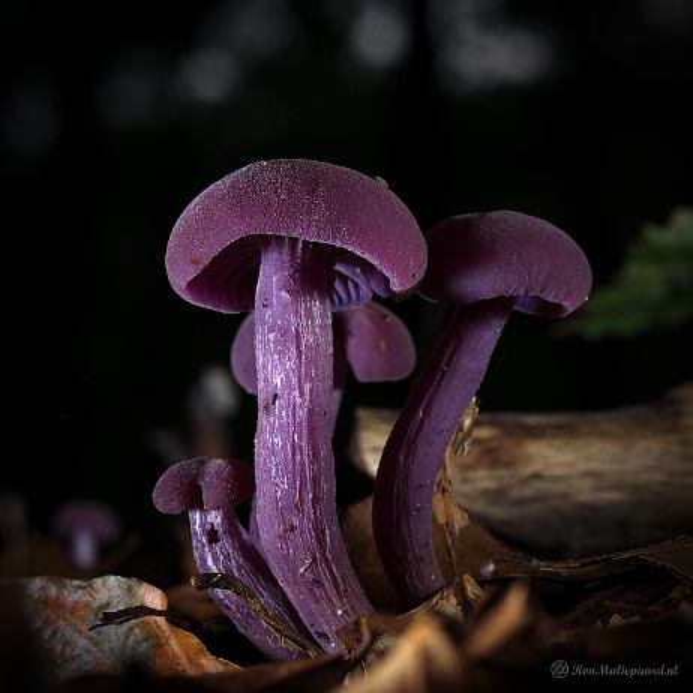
how far is it the dry oak leaf @ (110, 644) to the curved mushroom cap @ (293, 213) It comes to 6.6 centimeters.
Estimate the actual length of the curved mushroom cap @ (293, 213). About 3.6 centimeters, I think.
Work out how far the dry oak leaf @ (110, 644) is from the camera's viewpoint. Somewhere near 10.5 centimeters.
distance from camera to the curved mushroom cap @ (293, 213)? Depth: 10.4 centimeters.
